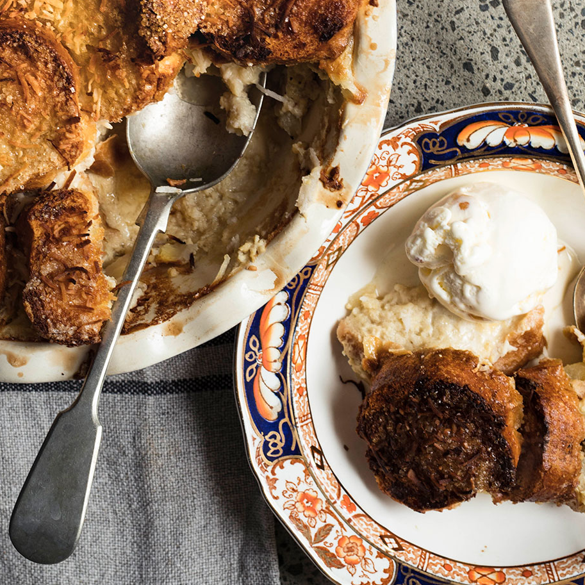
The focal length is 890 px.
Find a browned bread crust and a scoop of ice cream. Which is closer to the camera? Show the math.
Browned bread crust: at (4, 107), depth: about 31.5 cm
Scoop of ice cream: at (484, 252), depth: about 37.0 cm
Compare the depths: 31.5 < 37.0
Answer: browned bread crust
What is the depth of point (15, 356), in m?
0.34
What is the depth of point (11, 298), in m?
0.34
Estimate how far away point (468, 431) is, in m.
0.36
